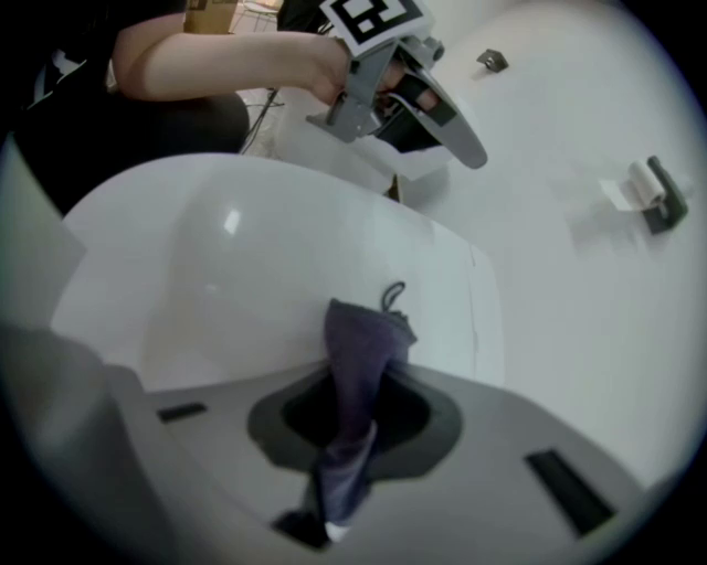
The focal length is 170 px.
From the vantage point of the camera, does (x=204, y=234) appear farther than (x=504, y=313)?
No

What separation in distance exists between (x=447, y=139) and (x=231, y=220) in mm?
178

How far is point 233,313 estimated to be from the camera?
8.3 cm

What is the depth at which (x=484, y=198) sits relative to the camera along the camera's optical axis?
0.501m

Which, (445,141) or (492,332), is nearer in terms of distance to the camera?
(445,141)

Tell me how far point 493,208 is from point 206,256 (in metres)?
0.743

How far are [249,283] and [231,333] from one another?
0.104 ft

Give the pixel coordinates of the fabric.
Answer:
(365, 343)

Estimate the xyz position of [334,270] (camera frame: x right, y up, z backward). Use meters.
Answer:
(-0.016, 0.008, -0.123)

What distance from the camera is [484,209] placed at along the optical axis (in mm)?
500

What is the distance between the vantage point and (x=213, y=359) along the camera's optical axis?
0.073m

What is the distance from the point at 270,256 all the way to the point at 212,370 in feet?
0.255

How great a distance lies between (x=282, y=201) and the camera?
0.110 metres

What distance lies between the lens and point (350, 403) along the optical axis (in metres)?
0.083

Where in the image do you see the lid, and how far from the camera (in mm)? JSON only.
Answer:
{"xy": [222, 275], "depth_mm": 83}

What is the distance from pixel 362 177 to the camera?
2.210 ft

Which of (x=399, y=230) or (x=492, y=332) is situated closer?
(x=399, y=230)

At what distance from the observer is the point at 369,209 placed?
0.155 meters

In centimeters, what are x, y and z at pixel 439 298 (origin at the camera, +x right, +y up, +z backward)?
(10.0, -2.1, -18.8)
